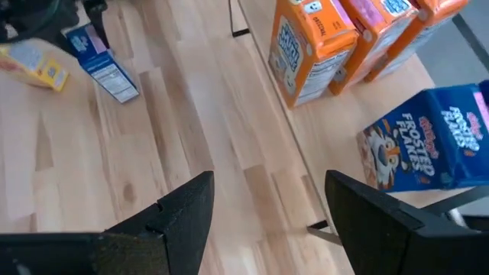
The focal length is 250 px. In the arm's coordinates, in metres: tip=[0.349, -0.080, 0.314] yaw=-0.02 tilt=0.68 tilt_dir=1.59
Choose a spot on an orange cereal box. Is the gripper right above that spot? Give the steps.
Orange cereal box: at (438, 11)
Going straight down, the gripper lands at: (261, 210)
Offset right in the picture ≈ 0.145 m
Offset up in the picture ≈ 0.149 m
Picture right, in the arm's axes = (cos(yaw), sin(yaw)) = (cos(-0.02), sin(-0.02)) = (1.000, -0.020)
Picture up, in the arm's axes = (-sin(yaw), cos(yaw)) = (0.020, 1.000)
Move = offset right × picture right + offset up × picture up = 0.145 × (1.000, -0.020) + 0.149 × (0.020, 1.000) = (0.148, 0.146) m
New position = tip + move = (0.349, -0.080) + (0.148, 0.146) = (0.497, 0.066) m
Length of the move = √(0.148² + 0.146²) = 0.208 m
Lined up (within 0.02 m)? 0.208 ≥ 0.02, so no
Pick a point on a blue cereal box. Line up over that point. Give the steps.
Blue cereal box: at (423, 146)
Going straight down, the gripper lands at: (261, 210)
Offset right in the picture ≈ 0.122 m
Offset up in the picture ≈ 0.037 m
Picture right, in the arm's axes = (cos(yaw), sin(yaw)) = (cos(-0.02), sin(-0.02)) = (1.000, -0.020)
Picture up, in the arm's axes = (-sin(yaw), cos(yaw)) = (0.020, 1.000)
Move = offset right × picture right + offset up × picture up = 0.122 × (1.000, -0.020) + 0.037 × (0.020, 1.000) = (0.123, 0.035) m
New position = tip + move = (0.349, -0.080) + (0.123, 0.035) = (0.472, -0.045) m
Length of the move = √(0.123² + 0.035²) = 0.128 m
Lined up before moving (within 0.02 m)? 0.128 ≥ 0.02, so no
